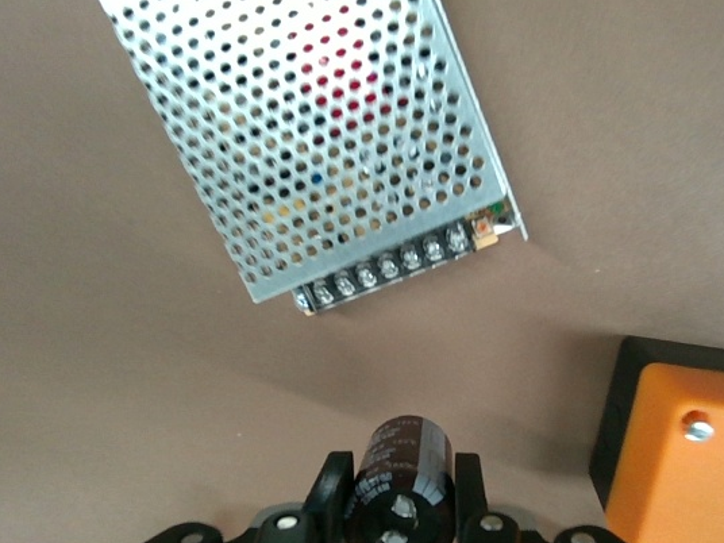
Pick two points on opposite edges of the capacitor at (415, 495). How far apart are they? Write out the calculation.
Physical span: about 2.6 cm
Endpoints: (353, 495), (453, 495)
Span in the image = 453 - 353 = 100 px
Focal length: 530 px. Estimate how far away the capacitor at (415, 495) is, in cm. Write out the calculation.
Distance = focal length * physical span / span in the image = 530 * 2.6 / 100 = 13.8 cm
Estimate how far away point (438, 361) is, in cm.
22.6
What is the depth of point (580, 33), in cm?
18.8
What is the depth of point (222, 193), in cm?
17.3
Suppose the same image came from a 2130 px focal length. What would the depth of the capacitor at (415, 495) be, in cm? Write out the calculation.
Distance = focal length * physical span / span in the image = 2130 * 2.6 / 100 = 55.4 cm
